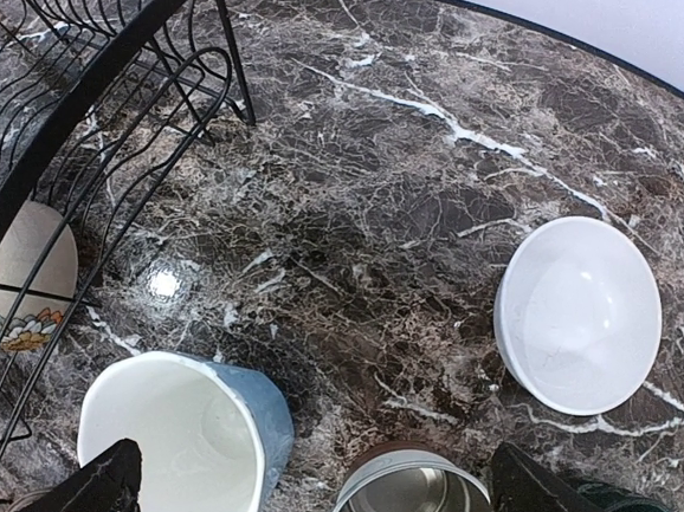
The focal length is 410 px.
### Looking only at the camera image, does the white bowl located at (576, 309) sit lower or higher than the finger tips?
Higher.

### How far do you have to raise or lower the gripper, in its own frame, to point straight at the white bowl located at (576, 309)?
1.4 inches down.

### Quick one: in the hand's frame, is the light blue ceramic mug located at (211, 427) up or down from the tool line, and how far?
4.1 inches down.

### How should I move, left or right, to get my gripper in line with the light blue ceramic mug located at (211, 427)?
Left.

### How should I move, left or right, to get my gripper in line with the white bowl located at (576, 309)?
Right.

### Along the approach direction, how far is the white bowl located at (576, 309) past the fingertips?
5.1 inches forward.

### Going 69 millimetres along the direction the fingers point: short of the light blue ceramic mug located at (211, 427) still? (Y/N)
Y

